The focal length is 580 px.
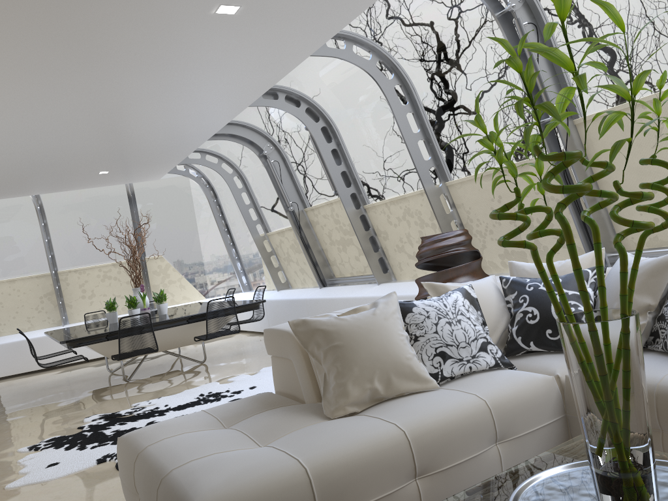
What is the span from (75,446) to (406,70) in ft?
14.8

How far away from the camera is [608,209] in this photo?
15.0 feet

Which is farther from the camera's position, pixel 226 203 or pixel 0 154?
pixel 226 203

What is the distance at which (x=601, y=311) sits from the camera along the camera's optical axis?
1.59 meters

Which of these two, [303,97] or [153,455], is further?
[303,97]

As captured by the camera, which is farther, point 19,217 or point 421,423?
point 19,217

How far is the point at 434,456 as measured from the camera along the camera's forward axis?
7.79 feet

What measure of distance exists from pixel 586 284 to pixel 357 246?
15.4ft

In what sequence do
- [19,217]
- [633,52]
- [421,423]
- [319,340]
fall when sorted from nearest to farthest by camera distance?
1. [421,423]
2. [319,340]
3. [633,52]
4. [19,217]

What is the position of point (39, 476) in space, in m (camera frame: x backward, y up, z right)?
(-4.08, -1.59, -2.08)

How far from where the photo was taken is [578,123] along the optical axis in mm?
4455

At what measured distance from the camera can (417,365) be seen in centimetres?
280

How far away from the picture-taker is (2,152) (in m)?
6.33

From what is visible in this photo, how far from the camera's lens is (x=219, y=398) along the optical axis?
5.59 metres

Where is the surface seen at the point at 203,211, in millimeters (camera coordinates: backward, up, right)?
(-11165, 762, -2512)

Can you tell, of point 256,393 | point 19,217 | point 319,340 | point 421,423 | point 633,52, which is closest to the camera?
point 421,423

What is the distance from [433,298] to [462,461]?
38.2 inches

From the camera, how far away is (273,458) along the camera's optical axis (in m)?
2.21

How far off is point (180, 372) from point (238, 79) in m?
4.16

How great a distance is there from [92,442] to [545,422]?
370cm

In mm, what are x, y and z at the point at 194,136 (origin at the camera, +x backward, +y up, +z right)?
(-7033, 1392, -1693)

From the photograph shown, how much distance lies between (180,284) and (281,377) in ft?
27.4

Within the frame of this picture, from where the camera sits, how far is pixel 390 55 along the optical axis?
18.5 ft
